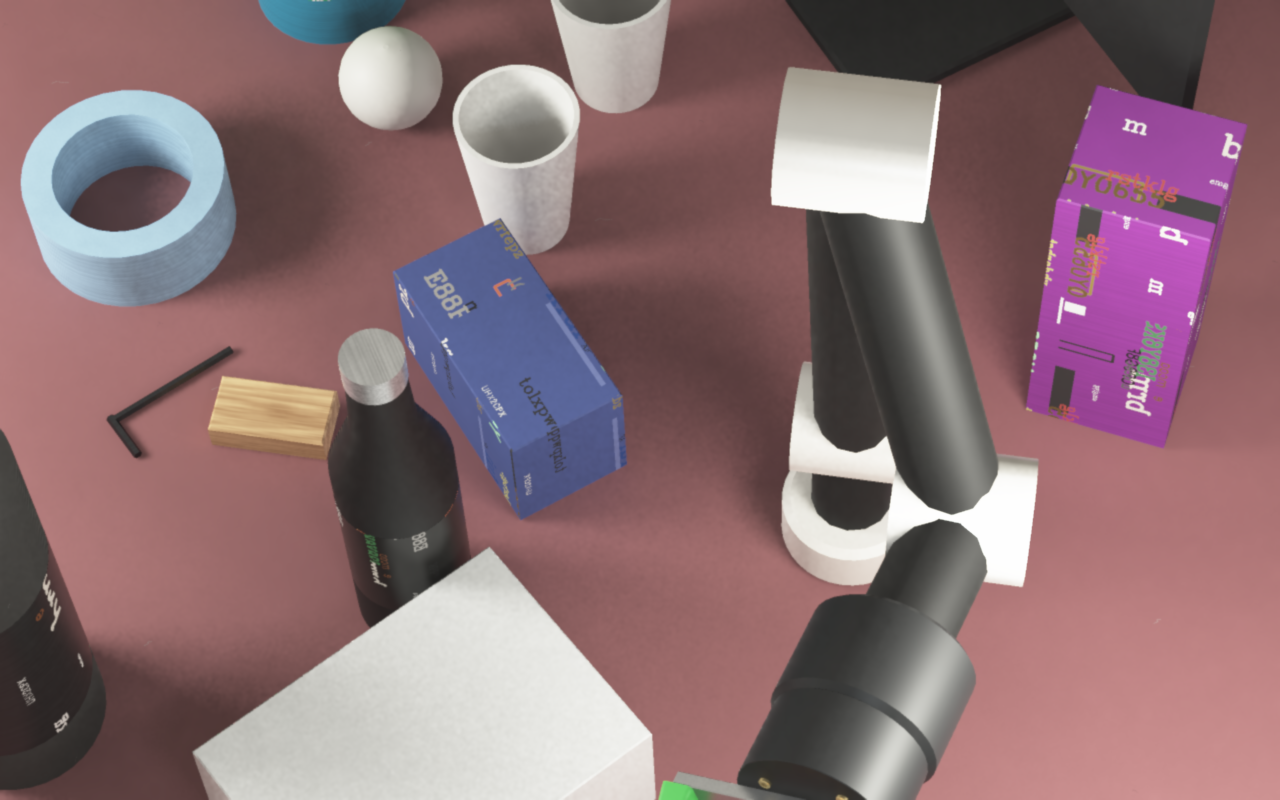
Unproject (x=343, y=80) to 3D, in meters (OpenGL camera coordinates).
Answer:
(-0.162, 0.174, -1.747)

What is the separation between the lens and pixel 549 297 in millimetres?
1633

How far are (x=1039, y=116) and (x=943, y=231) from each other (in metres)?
0.094

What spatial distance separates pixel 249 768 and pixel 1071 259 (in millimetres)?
460

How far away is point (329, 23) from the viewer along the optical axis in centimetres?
179.2

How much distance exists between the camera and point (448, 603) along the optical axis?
1.541 metres

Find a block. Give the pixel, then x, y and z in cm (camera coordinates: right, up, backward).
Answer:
(274, 417), at (-19.0, -0.9, -166.5)

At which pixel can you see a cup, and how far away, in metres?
[515, 133], 1.717 metres

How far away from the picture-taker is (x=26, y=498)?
1.427 meters

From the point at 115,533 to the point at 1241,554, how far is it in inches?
22.68

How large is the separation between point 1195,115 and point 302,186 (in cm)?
50.6

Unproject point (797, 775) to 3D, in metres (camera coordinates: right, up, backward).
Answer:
(0.060, -0.144, -1.231)

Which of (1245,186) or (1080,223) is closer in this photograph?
(1080,223)

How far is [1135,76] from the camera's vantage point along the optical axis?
5.352ft

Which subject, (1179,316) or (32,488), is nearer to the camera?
(1179,316)

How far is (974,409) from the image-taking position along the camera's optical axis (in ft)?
4.209

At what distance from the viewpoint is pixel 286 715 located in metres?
1.513

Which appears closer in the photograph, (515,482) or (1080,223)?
(1080,223)

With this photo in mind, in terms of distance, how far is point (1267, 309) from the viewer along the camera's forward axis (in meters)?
1.702
